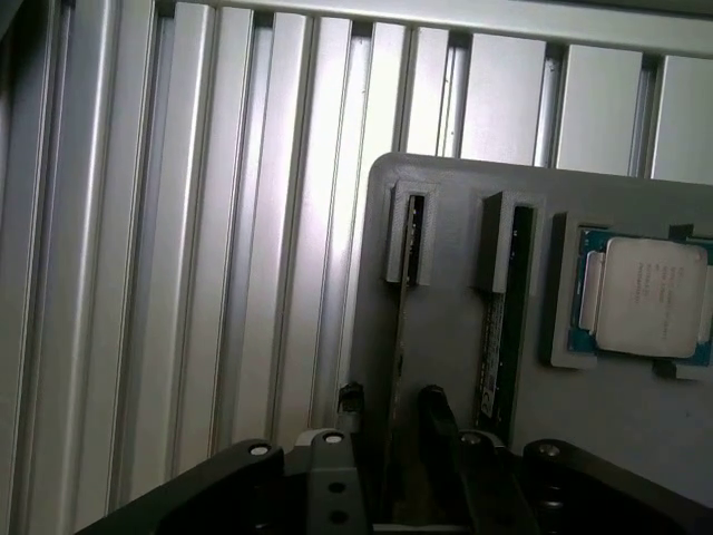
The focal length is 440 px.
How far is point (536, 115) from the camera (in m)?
0.177
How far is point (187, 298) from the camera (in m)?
0.180
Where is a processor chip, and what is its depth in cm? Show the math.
Pixel: (642, 295)
Endpoints: (643, 354), (658, 239)
Apparent size = sqrt((658 - 643)^2 + (354 - 239)^2) = 116 px
Actual size ≈ 4.2 cm
Distance = focal length * actual size / apparent size = 440 * 4.2 / 116 = 15.9 cm
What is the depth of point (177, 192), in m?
0.178
